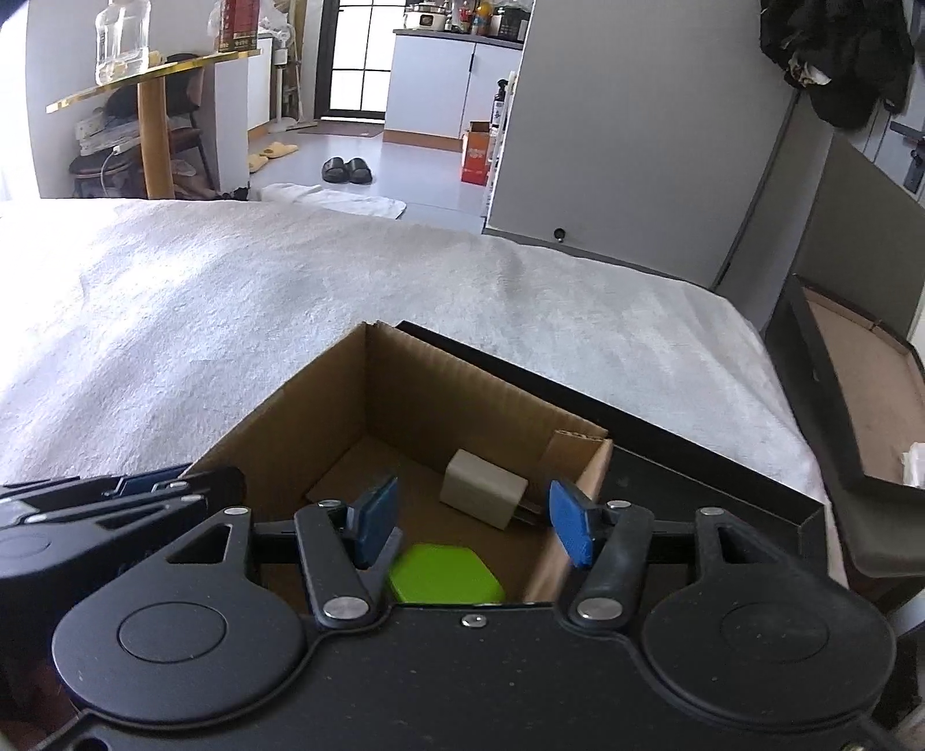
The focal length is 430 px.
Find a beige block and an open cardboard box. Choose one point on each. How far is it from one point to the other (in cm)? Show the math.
Beige block: pixel (484, 497), depth ≈ 23.1 cm
Open cardboard box: pixel (417, 382), depth ≈ 22.8 cm
Difference across the image ≈ 7.3 cm
Depth difference = 23.1 - 22.8 = 0.3 cm
Distance = √(difference across the image² + depth difference²) = √(7.3² + 0.3²) = 7.3 cm
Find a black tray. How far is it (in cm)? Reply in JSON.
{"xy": [694, 457], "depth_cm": 29.7}
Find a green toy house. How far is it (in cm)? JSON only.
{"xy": [446, 575], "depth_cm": 17.6}
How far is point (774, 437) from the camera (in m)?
0.34
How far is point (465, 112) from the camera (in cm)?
203.2
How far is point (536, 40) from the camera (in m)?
0.94
